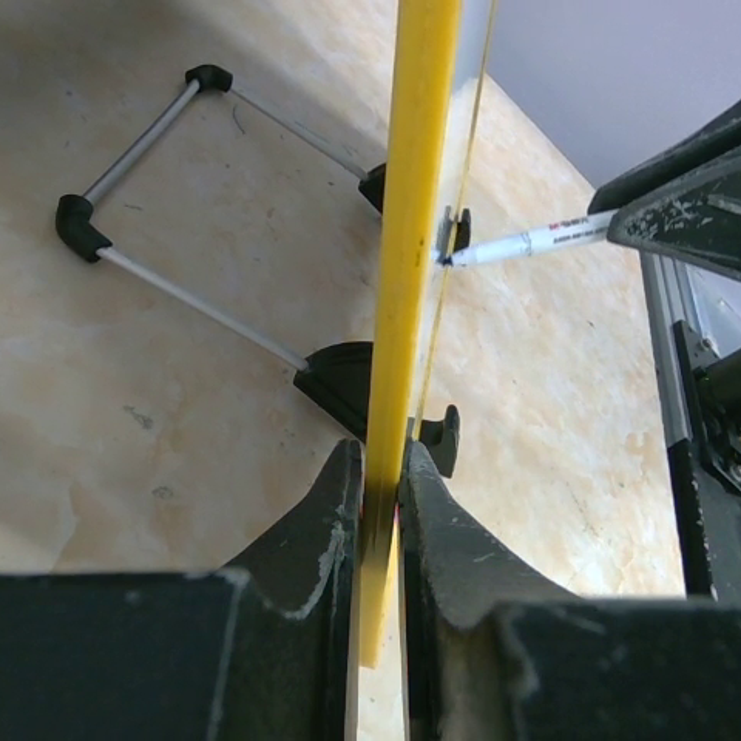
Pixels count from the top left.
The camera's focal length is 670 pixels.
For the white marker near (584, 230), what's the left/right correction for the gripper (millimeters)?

Estimate: 75 millimetres right.

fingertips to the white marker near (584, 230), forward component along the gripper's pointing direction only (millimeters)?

I'd say 117 millimetres.

